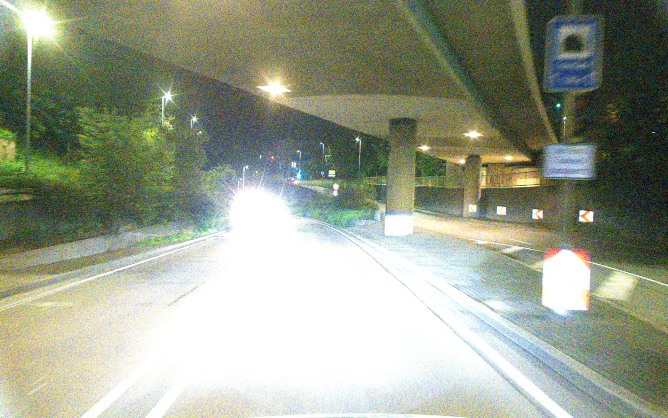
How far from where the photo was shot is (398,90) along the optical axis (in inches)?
763

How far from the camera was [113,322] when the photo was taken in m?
7.55

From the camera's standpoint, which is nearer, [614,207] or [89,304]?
[89,304]

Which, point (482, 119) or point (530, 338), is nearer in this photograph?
point (530, 338)

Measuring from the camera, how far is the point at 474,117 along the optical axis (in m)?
24.6

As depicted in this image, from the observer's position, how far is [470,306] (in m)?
8.66

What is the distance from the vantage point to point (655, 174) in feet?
62.2

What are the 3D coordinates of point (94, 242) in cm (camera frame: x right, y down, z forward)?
(-685, 100, 1572)

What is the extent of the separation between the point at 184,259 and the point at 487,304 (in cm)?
1067

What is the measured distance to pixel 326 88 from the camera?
777 inches

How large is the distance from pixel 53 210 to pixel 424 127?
19004 mm

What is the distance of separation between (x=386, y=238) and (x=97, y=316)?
1875 centimetres

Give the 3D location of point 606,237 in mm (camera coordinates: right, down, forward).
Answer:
(11221, 1273, 23611)

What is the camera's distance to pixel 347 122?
2882 centimetres

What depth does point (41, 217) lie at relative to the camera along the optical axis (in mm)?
16360

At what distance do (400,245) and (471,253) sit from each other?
462 cm

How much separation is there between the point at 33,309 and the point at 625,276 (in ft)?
38.7

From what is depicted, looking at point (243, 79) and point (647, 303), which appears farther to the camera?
point (243, 79)

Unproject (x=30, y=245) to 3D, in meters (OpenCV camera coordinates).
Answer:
(-7.55, 0.92, 13.70)

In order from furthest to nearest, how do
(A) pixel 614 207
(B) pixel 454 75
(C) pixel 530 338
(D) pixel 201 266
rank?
1. (A) pixel 614 207
2. (B) pixel 454 75
3. (D) pixel 201 266
4. (C) pixel 530 338

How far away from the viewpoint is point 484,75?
67.1 feet

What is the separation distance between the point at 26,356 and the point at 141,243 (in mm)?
13912

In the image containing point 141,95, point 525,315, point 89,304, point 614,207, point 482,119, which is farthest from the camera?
point 141,95
